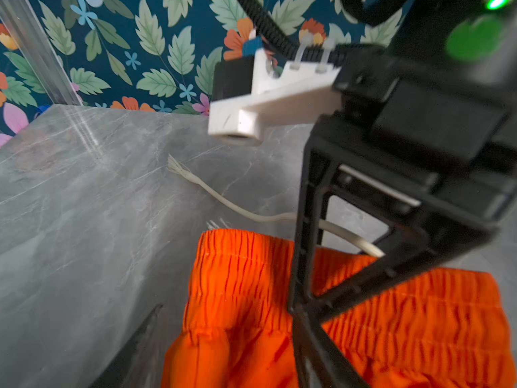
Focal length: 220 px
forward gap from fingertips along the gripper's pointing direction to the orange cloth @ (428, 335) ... 1.2 centimeters.
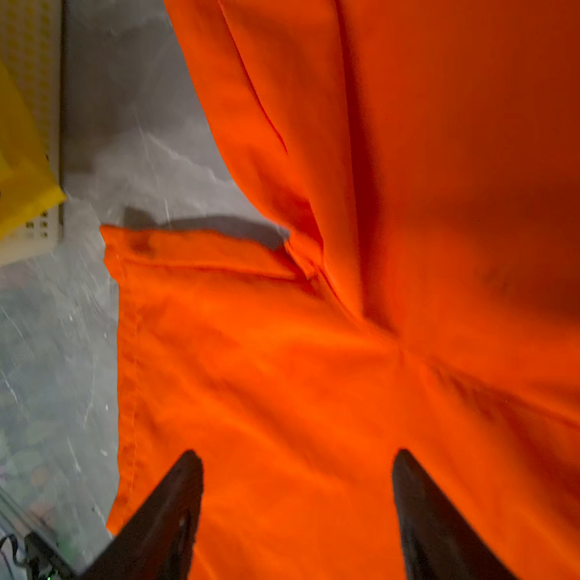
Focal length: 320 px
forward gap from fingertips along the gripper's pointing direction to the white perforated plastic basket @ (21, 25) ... 28.9 centimeters.
